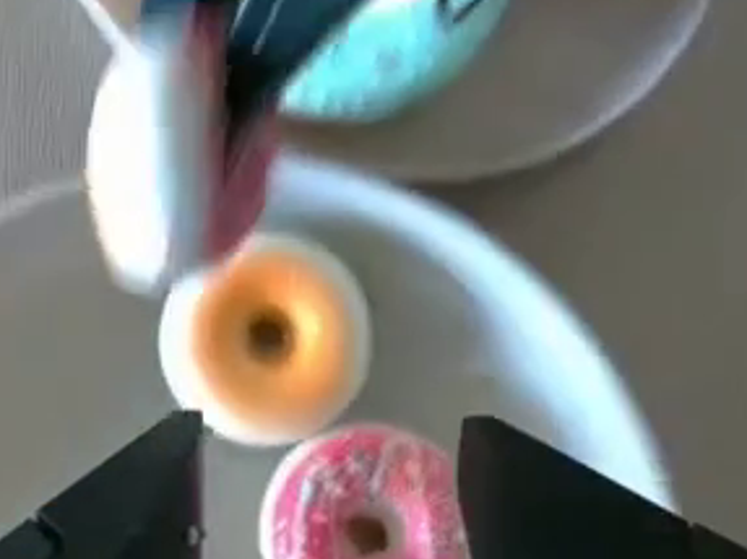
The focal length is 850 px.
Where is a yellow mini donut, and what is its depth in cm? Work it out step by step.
Location: (269, 315)
Opposite edges: (181, 400), (357, 289)
Span in the image = √((357 − 181)² + (400 − 289)²) = 208 px
Actual span ≈ 5.0 cm
Distance = focal length × actual span / span in the image = 850 × 5.0 / 208 = 20.4 cm
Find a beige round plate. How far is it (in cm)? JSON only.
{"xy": [597, 29], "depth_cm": 24.4}
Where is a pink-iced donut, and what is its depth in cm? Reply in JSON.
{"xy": [360, 516], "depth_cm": 19.6}
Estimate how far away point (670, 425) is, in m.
0.23
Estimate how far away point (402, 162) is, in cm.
22.5
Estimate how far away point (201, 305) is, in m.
0.20
